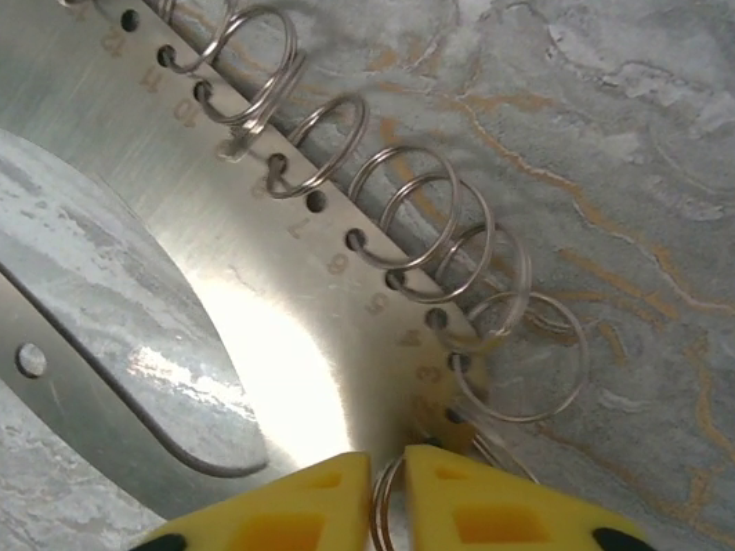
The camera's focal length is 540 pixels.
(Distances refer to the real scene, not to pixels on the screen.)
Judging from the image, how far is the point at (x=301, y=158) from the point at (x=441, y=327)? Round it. 0.04 meters
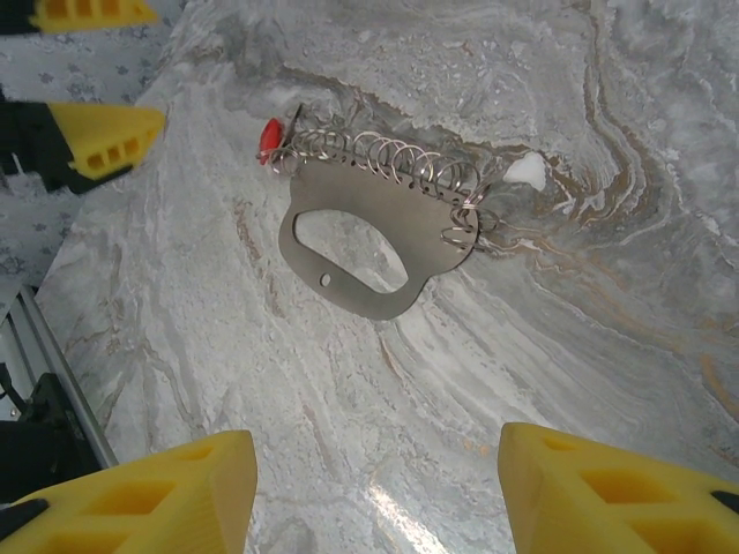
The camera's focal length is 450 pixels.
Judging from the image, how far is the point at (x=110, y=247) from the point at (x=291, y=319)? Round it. 0.30 meters
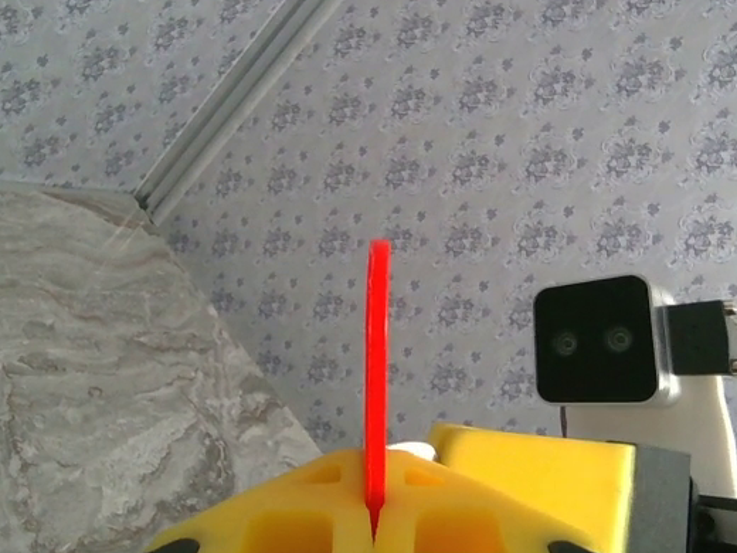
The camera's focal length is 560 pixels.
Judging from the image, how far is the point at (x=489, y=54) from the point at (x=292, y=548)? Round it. 0.67 meters
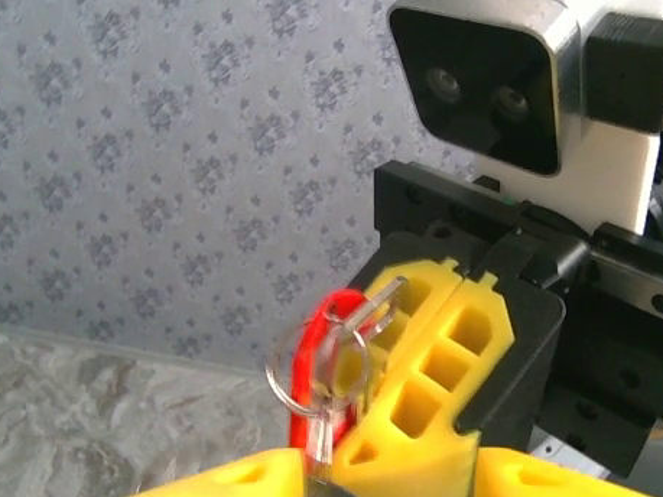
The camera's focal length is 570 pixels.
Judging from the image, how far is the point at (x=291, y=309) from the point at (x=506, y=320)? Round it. 0.64 meters
